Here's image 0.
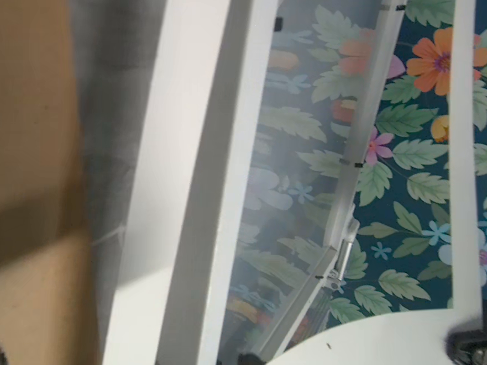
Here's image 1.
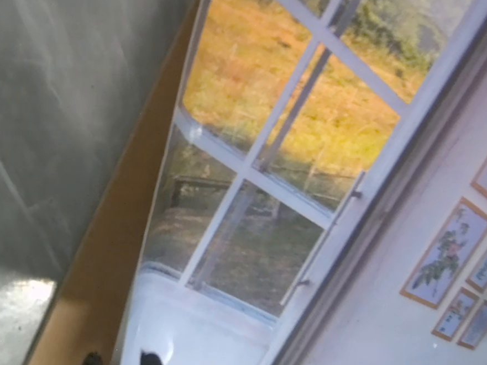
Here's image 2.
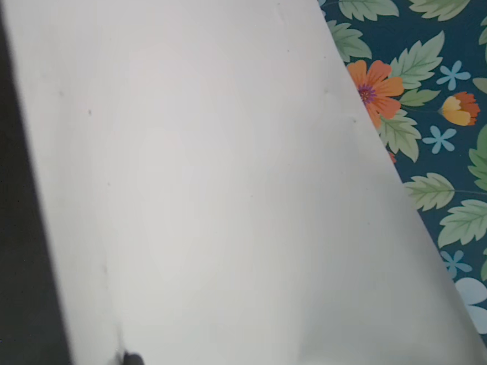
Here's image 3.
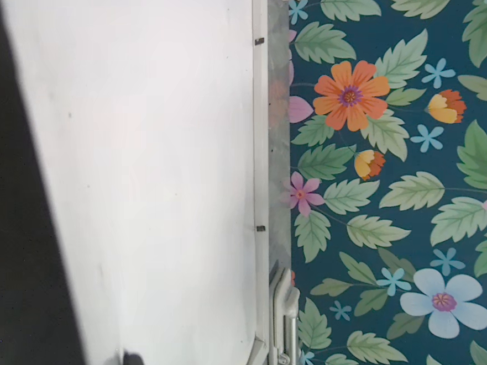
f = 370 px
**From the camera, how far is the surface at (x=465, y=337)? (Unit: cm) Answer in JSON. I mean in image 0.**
{"estimate_cm": 30.3}

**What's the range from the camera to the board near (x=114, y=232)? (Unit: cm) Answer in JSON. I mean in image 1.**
{"estimate_cm": 10.4}

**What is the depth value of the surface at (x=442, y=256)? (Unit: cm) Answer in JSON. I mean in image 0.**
{"estimate_cm": 72.3}

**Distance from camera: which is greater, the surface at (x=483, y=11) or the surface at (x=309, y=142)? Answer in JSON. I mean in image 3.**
{"estimate": "surface at (x=309, y=142)"}

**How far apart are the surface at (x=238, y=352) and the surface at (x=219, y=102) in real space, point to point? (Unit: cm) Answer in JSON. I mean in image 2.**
{"estimate_cm": 8.7}

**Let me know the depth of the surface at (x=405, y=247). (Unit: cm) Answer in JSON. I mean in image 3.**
{"estimate_cm": 59.2}

